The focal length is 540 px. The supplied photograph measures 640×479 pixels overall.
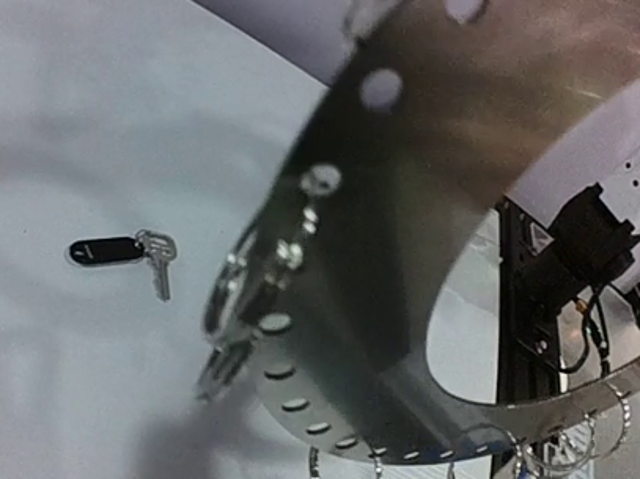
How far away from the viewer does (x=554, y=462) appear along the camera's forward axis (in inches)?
15.65

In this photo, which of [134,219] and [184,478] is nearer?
[184,478]

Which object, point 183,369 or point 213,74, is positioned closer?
point 183,369

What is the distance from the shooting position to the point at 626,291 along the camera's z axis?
760mm

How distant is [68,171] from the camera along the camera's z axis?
0.340 m

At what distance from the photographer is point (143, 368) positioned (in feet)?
0.906

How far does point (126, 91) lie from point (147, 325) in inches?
9.46

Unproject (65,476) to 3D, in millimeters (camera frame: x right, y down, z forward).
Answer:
(-115, 110, 212)

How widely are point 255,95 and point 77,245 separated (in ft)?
1.007

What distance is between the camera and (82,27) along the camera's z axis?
47.4 cm

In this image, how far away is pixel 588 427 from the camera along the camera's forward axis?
46.3 cm

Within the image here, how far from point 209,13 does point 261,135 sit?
0.264m

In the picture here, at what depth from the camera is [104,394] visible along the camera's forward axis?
252 millimetres

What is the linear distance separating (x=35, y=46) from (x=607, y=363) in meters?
0.660

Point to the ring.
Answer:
[414,272]

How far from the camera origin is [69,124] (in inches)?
14.65

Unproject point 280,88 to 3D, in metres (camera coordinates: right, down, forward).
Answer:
(-0.043, -0.171, 0.595)
